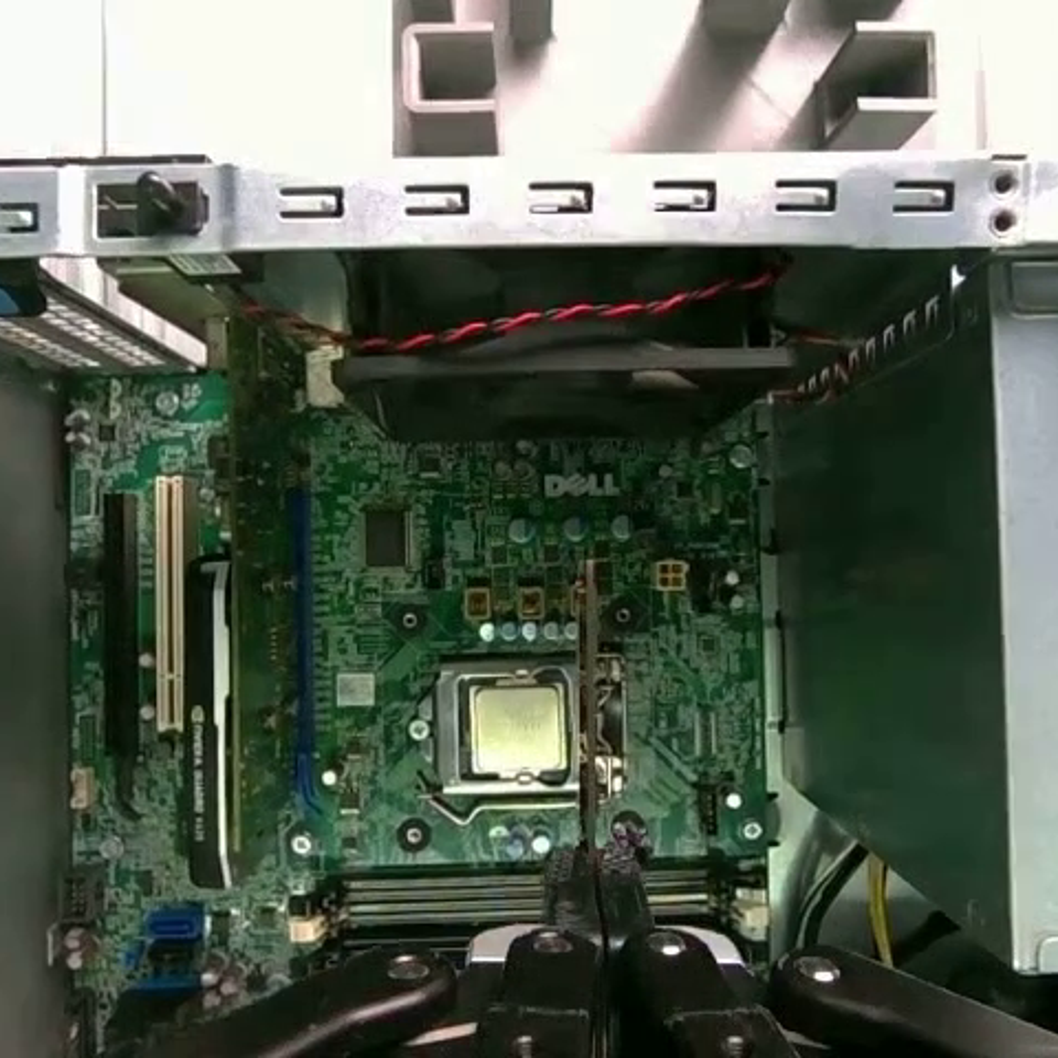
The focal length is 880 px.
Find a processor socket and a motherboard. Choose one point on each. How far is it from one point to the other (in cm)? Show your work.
Processor socket: pixel (503, 710), depth ≈ 30.2 cm
Motherboard: pixel (331, 739), depth ≈ 30.7 cm
Offset across the image ≈ 6.2 cm
Depth offset = 30.7 - 30.2 = 0.5 cm
Straight-line distance = sqrt(offset across the image^2 + depth offset^2) = sqrt(6.2^2 + 0.5^2) = 6.2 cm
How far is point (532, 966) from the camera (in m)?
0.10
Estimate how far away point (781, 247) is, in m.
0.16
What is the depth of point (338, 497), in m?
0.31
